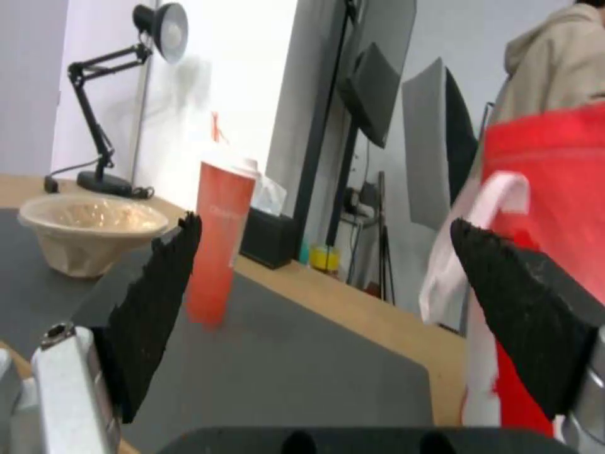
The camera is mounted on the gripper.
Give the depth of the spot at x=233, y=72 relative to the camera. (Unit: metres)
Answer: around 0.978 metres
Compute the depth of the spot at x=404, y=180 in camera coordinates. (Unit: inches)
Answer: around 108.8 inches
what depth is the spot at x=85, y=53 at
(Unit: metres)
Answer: around 1.159 metres
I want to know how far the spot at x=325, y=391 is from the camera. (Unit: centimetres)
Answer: around 43.1 centimetres
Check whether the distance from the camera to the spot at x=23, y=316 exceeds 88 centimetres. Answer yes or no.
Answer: no
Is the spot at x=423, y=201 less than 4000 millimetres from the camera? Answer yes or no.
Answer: yes
